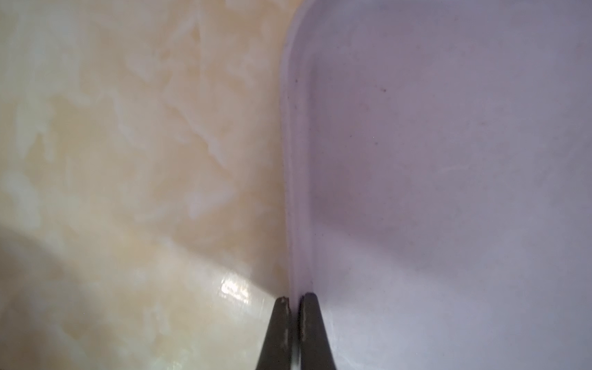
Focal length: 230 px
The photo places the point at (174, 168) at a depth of 9.2 centimetres.
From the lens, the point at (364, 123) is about 8.8 centimetres away.
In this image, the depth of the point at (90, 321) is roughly 10.7 centimetres.
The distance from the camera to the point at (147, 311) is 10.4 centimetres.
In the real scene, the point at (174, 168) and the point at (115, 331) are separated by 8.1 centimetres, point to point.
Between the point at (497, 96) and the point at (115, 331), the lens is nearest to the point at (497, 96).
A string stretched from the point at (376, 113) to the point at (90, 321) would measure 15.4 centimetres.
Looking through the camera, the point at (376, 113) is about 8.8 centimetres away.
